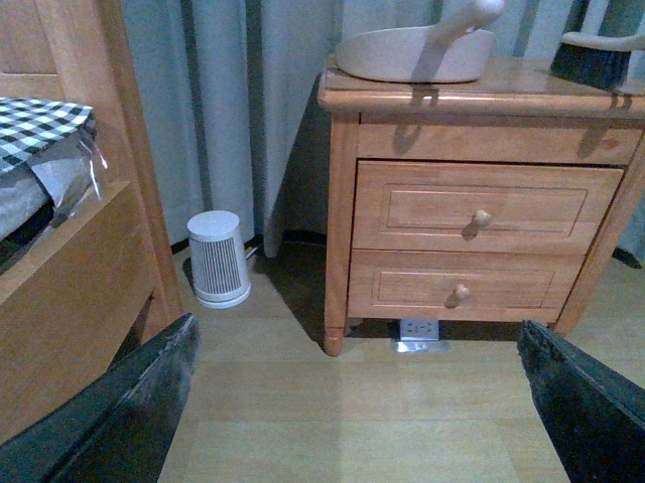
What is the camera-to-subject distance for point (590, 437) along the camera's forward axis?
77 mm

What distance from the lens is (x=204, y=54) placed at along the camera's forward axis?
0.80 m

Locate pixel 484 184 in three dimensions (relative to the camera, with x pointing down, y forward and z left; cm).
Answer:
(-9.2, 58.7, -23.7)

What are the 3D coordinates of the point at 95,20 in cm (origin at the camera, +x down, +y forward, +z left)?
(-24.8, 43.4, 24.7)

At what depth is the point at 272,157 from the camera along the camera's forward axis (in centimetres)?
90.5

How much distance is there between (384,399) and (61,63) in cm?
68.3

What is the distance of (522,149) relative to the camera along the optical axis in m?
0.56

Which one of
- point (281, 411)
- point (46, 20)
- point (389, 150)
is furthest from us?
point (281, 411)

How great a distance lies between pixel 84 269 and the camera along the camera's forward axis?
1.379 feet

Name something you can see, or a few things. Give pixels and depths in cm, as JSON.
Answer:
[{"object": "nightstand", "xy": [474, 207], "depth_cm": 60.7}]

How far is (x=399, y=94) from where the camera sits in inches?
20.34

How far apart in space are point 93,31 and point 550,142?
589 mm

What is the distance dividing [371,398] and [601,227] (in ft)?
1.55

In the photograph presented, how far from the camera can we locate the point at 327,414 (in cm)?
69.0

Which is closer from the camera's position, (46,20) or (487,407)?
(46,20)

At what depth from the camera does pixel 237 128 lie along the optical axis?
2.886 ft

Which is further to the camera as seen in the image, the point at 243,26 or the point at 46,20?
the point at 243,26

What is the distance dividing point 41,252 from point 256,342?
0.51 meters
